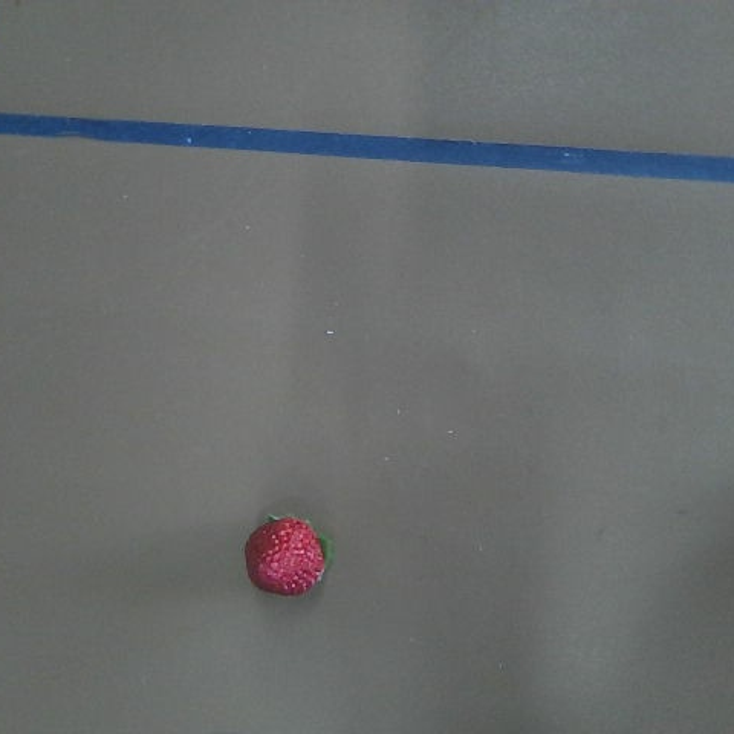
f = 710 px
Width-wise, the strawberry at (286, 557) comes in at 3.3 centimetres.
